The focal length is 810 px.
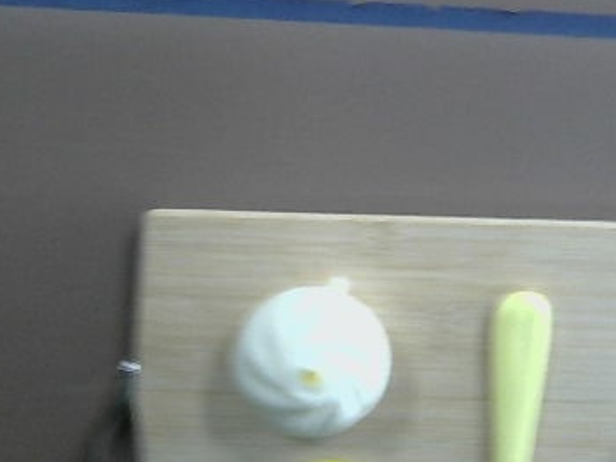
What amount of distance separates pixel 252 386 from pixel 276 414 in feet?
0.044

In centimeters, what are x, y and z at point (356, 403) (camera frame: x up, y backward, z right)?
(-6.3, -29.3, 1.8)

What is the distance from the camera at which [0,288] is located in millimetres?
333

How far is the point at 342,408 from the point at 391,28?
6.12 inches

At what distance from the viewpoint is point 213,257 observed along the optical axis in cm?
31.9

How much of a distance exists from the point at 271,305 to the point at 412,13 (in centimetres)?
13.5

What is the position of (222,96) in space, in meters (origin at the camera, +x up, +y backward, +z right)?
(0.055, -0.334, -0.035)

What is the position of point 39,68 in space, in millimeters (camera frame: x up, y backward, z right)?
(66, -331, -109)

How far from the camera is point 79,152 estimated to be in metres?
0.332

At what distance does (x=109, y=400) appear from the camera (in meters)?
0.335

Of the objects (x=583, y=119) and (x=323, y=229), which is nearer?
(x=323, y=229)

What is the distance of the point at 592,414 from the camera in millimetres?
336

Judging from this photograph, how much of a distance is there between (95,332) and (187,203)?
6.6cm

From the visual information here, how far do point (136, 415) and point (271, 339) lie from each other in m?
0.071

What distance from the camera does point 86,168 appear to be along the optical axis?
1.091 ft

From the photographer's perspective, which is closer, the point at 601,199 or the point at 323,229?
the point at 323,229

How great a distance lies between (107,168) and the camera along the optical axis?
333mm

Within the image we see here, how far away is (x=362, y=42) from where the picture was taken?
33.5 cm

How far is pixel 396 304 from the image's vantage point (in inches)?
12.82

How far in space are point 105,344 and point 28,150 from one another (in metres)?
0.085
